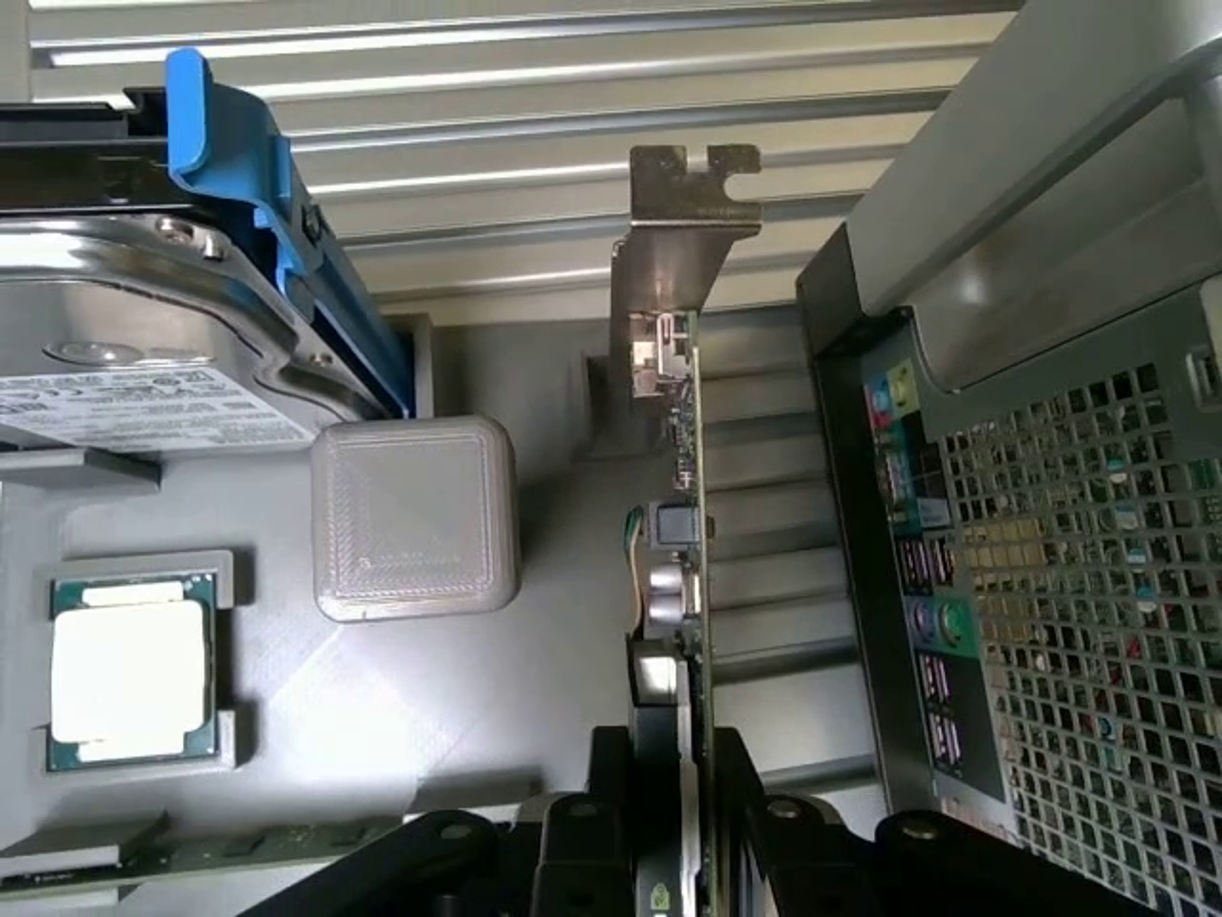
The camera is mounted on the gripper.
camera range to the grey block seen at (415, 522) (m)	0.108
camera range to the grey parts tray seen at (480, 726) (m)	0.239
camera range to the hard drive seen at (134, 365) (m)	0.145
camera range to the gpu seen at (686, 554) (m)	0.130
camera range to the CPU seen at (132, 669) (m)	0.218
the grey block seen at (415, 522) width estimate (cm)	2.9
